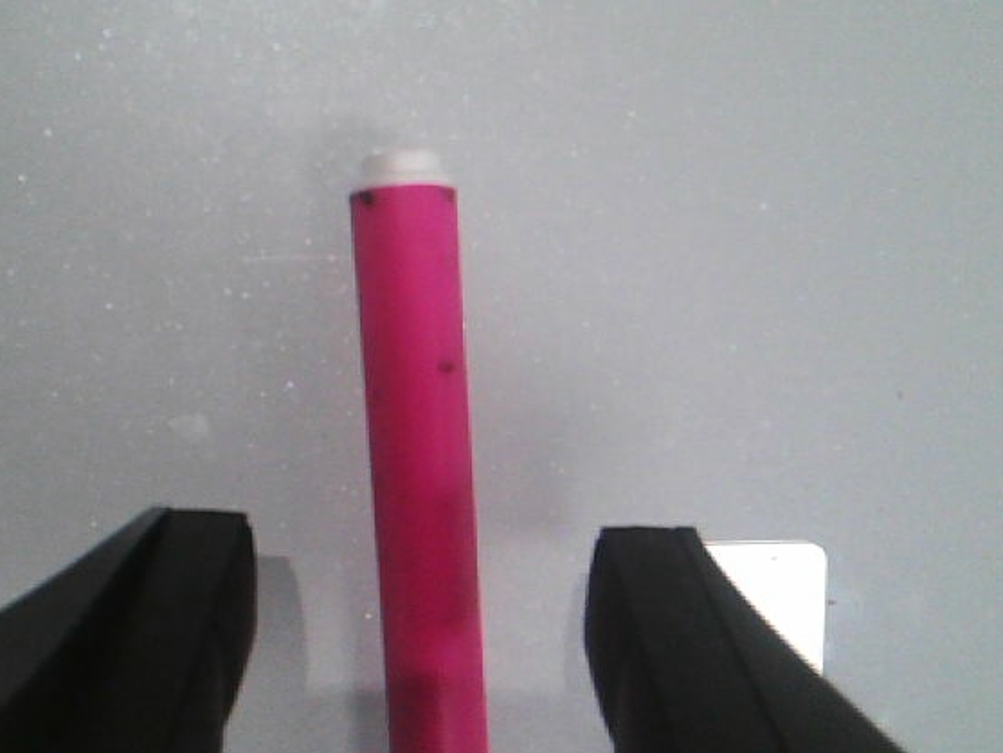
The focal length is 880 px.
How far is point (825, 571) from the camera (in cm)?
14.8
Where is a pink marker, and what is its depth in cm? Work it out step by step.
Location: (404, 211)
Endpoints: (374, 504), (472, 498)
Size in pixels = √((472 - 374)² + (504 - 498)²) = 98 px
True size ≈ 1.4 cm
Distance from the camera = focal length × true size / size in pixels = 880 × 1.4 / 98 = 12.6 cm
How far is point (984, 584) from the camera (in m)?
0.150
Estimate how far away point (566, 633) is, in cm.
14.7
